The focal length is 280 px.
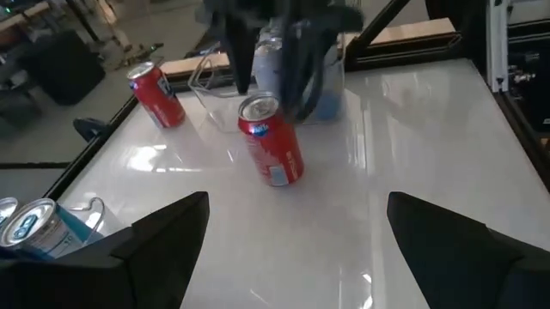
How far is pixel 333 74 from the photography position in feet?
1.364

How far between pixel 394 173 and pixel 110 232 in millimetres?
358

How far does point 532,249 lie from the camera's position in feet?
0.208

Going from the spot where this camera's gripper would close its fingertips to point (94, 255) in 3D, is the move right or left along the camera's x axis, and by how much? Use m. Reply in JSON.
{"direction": "left", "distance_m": 0.049}

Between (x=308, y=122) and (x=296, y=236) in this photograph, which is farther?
(x=308, y=122)

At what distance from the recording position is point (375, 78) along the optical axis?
1.747 ft

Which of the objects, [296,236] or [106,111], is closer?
[296,236]

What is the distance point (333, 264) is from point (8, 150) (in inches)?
137.00

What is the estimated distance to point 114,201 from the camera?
0.468 metres

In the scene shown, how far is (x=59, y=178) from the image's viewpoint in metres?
0.528

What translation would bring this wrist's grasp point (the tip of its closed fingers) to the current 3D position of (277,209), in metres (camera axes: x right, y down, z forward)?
(-0.010, 0.052, 0.270)

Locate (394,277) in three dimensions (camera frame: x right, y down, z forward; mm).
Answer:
(122, 125, 287)

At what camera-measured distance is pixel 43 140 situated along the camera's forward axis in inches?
101.93

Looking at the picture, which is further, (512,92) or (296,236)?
(512,92)

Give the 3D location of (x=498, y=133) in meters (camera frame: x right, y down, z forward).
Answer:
(0.303, -0.032, 0.378)

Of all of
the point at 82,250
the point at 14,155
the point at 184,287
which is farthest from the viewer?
the point at 14,155

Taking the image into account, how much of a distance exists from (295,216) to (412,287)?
15.2cm

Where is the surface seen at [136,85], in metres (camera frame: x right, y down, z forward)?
(-0.258, -0.131, 0.506)

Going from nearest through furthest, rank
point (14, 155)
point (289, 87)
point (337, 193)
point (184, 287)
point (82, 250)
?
point (82, 250) < point (184, 287) < point (289, 87) < point (337, 193) < point (14, 155)

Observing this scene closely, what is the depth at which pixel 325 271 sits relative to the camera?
30.7cm

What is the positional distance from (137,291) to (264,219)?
31.5cm

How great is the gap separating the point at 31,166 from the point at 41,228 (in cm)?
275.2

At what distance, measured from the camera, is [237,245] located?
35.6 cm

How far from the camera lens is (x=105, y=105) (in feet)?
9.278

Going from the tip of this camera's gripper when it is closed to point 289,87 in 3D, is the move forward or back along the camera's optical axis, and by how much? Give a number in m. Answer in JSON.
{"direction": "forward", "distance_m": 0.174}

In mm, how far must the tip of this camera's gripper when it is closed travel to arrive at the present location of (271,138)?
223

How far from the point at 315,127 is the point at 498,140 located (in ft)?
0.839
